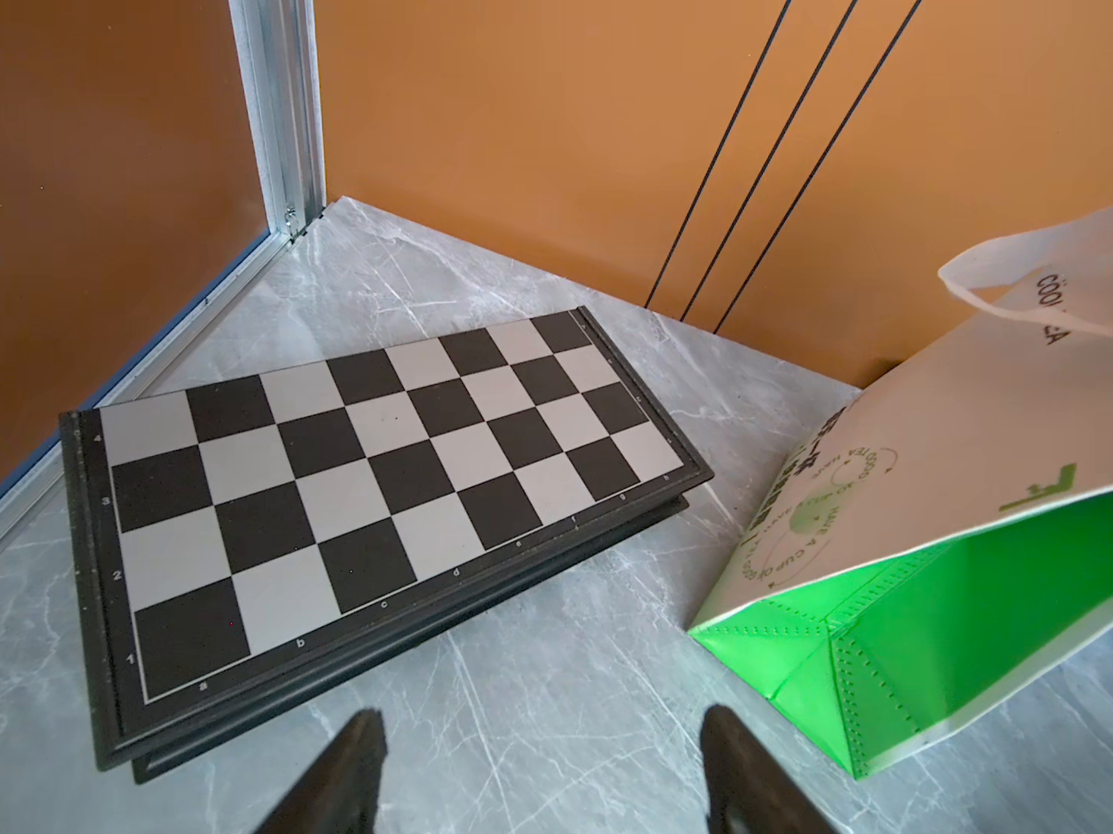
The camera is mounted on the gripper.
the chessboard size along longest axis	31.4 centimeters.
